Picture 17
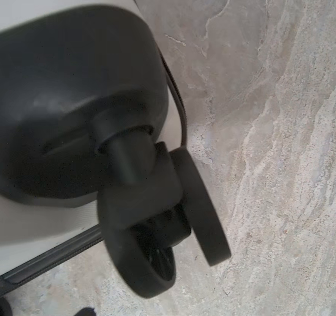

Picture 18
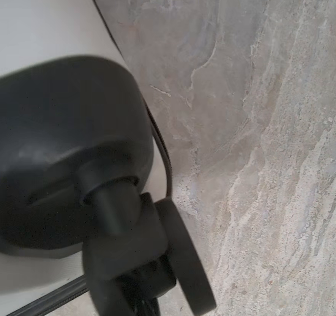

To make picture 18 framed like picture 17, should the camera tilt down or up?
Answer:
down
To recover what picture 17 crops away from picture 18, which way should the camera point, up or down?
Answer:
up
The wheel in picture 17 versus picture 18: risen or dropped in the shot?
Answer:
risen
